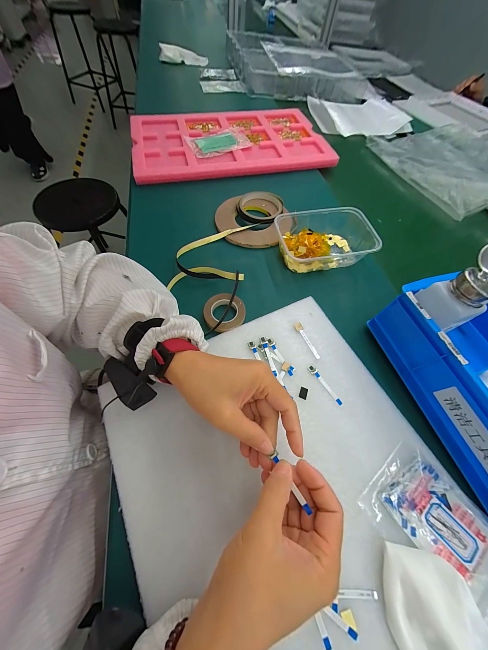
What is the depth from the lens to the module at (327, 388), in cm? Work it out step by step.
Opposite edges: (309, 365), (340, 405)
Physical size across the view: about 6.7 cm
Apparent size = sqrt((340 - 309)^2 + (405 - 365)^2) = 51 px
Focal length: about 230 px
Depth = focal length * physical size / apparent size = 230 * 6.7 / 51 = 30.2 cm
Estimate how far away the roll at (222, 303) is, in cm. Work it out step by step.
Opposite edges: (202, 313), (245, 313)
Physical size across the view: about 6.5 cm
Apparent size = 245 - 202 = 43 px
Depth = focal length * physical size / apparent size = 230 * 6.5 / 43 = 34.8 cm
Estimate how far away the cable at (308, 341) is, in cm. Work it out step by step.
Opposite edges: (295, 322), (317, 359)
Physical size across the view: about 6.2 cm
Apparent size = sqrt((317 - 295)^2 + (359 - 322)^2) = 43 px
Depth = focal length * physical size / apparent size = 230 * 6.2 / 43 = 33.2 cm
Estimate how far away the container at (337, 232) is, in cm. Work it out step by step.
Opposite edges: (278, 245), (377, 233)
Physical size across the view: about 18.1 cm
Apparent size = sqrt((377 - 278)^2 + (245 - 233)^2) = 100 px
Depth = focal length * physical size / apparent size = 230 * 18.1 / 100 = 41.6 cm
